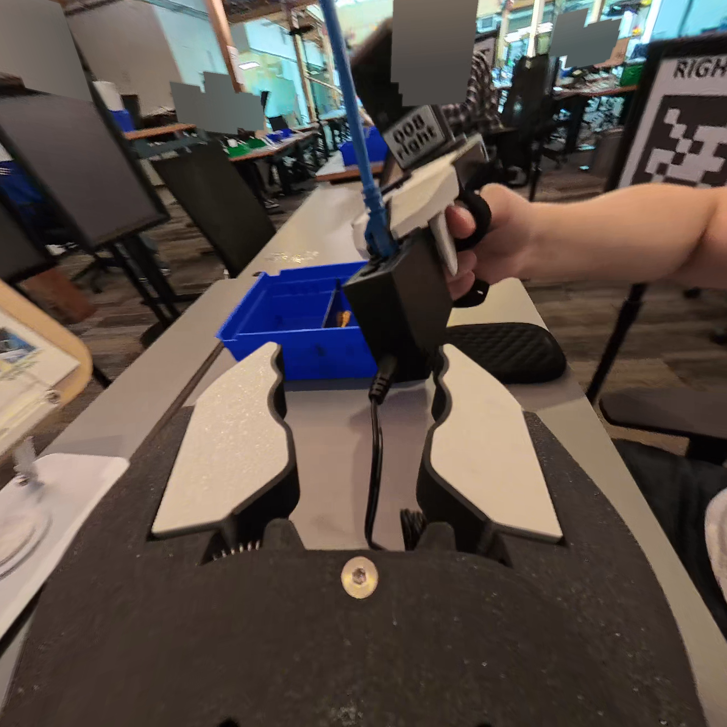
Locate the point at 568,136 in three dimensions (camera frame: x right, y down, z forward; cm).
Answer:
(273.3, -302.5, 405.8)

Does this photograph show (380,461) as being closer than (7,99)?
Yes

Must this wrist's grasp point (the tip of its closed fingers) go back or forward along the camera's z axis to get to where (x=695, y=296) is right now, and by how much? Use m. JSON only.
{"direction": "forward", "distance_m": 1.470}

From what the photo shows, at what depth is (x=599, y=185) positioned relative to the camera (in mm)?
3112

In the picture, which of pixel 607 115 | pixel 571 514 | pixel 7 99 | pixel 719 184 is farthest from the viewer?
pixel 607 115

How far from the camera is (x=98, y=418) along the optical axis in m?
0.49

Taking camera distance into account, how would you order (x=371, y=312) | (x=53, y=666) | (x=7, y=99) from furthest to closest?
1. (x=7, y=99)
2. (x=371, y=312)
3. (x=53, y=666)

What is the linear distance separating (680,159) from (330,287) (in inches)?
25.62

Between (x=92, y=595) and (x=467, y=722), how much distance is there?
0.06 meters

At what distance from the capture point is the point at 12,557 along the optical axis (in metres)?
0.33

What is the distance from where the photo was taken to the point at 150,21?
4.87 meters

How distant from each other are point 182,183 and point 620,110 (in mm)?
5473

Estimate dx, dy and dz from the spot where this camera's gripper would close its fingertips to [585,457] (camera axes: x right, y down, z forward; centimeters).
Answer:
(24.1, 11.0, 18.6)

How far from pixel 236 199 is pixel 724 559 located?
1.61 metres

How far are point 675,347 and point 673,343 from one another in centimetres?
2.8

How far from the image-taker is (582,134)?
4495mm

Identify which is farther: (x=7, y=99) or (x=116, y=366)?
(x=116, y=366)

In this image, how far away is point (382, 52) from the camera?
0.20 meters

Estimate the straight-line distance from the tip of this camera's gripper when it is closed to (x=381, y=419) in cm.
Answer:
27.7

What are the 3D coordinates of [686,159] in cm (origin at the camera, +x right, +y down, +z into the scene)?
(55.4, -34.9, 52.3)

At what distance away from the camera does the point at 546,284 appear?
189.9 centimetres

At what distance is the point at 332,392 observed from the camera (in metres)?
0.46

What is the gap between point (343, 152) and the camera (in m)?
1.82

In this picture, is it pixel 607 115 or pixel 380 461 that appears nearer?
pixel 380 461

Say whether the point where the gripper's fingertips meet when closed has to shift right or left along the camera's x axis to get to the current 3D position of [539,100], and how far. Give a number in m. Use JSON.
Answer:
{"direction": "right", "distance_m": 1.008}

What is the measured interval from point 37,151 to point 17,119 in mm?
52

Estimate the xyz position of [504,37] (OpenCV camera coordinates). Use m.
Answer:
(2.163, -5.016, 4.690)
